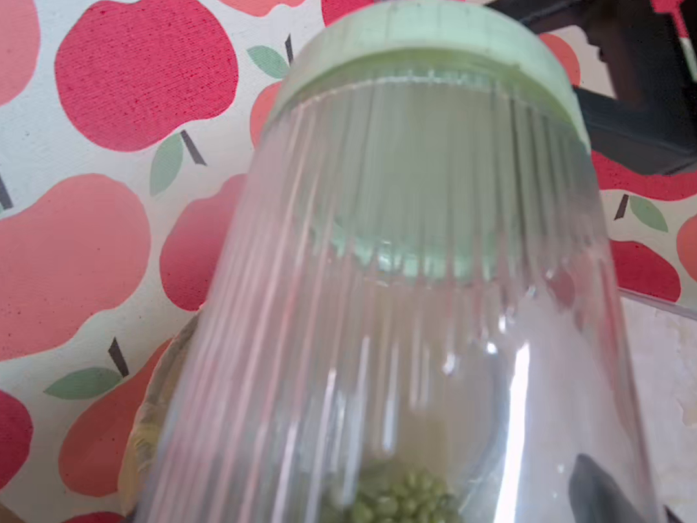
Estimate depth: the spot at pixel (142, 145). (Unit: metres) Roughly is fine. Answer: 0.47 metres from the camera.
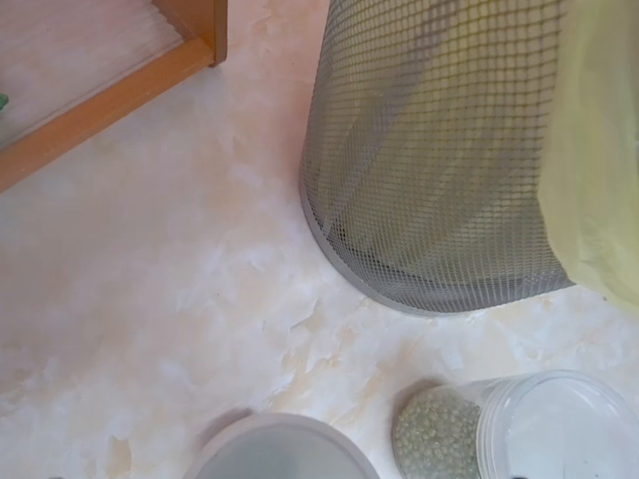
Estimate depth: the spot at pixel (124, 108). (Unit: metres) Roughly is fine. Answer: 0.30 metres from the camera.
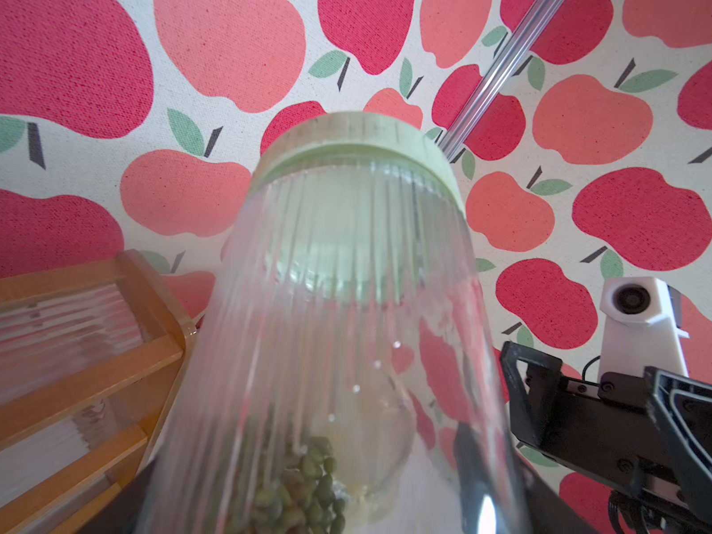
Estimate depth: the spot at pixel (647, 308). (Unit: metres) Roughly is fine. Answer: 0.22 metres from the camera.
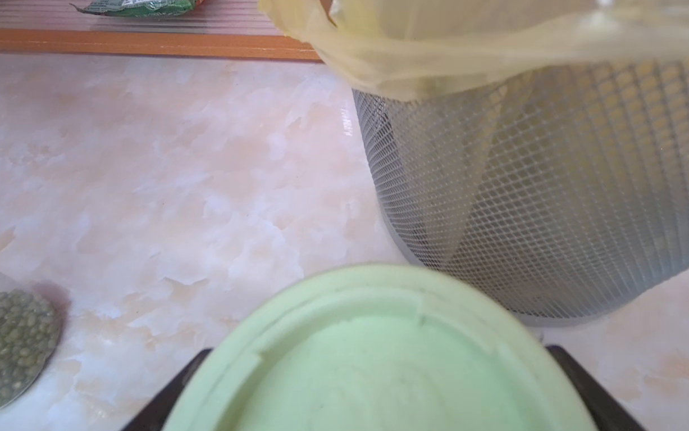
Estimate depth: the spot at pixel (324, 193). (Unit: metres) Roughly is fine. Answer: 0.26 metres from the camera.
